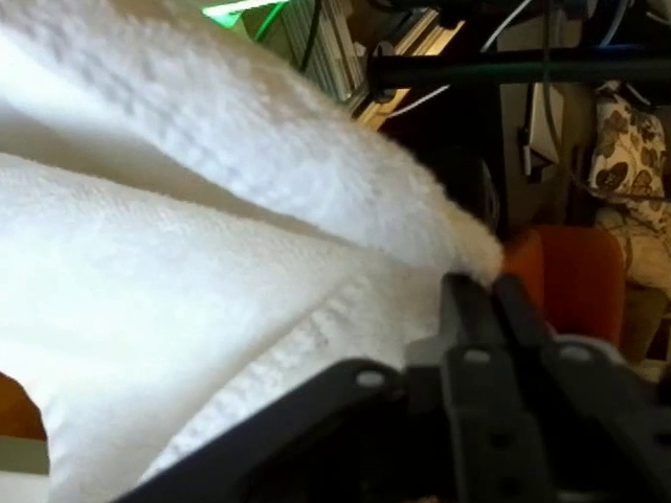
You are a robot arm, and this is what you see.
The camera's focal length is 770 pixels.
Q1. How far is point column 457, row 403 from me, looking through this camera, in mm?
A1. 108 mm

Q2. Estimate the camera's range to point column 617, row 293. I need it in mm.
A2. 2592 mm

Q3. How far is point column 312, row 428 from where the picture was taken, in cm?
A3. 10.8 cm

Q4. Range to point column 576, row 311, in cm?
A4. 254.1 cm

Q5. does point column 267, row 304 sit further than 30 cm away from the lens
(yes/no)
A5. no

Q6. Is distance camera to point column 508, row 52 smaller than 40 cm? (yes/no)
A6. no

